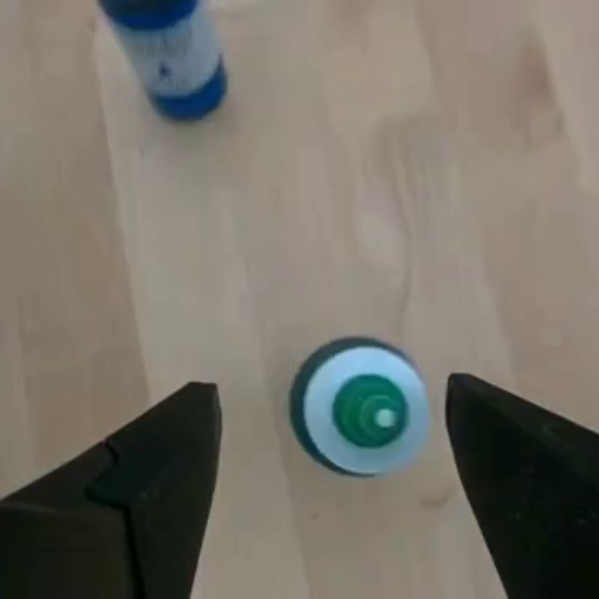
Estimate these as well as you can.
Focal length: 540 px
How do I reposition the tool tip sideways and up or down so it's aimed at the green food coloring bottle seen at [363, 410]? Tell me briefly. 0.5 centimeters right and 0.1 centimeters down, then it's aligned.
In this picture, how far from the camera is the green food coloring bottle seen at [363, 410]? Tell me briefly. Around 10.6 centimeters.
